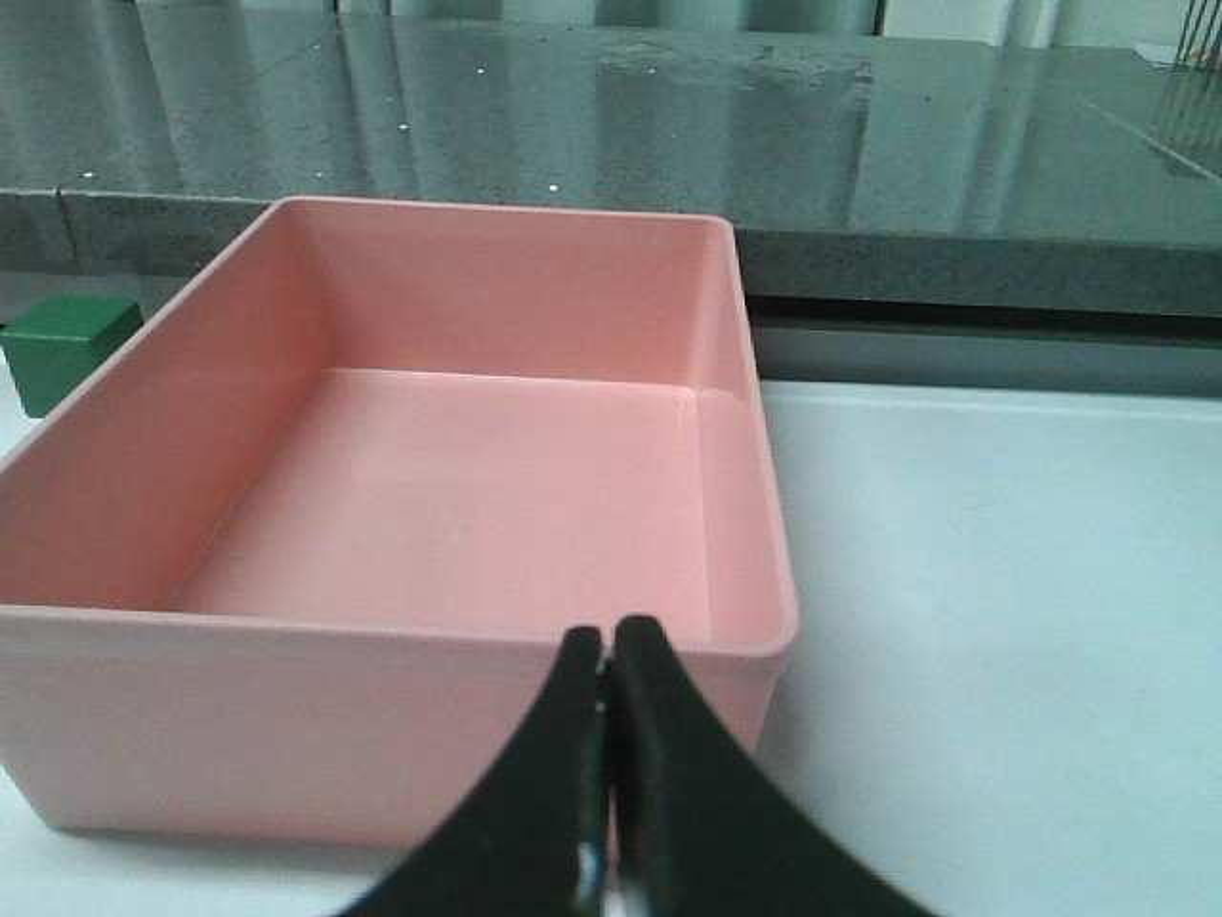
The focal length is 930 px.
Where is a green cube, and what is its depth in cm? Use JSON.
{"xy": [65, 335], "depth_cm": 48.0}
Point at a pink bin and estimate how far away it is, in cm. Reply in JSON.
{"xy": [413, 440], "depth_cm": 48.1}
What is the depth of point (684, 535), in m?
0.418
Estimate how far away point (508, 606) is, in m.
0.376
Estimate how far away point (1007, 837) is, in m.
0.299
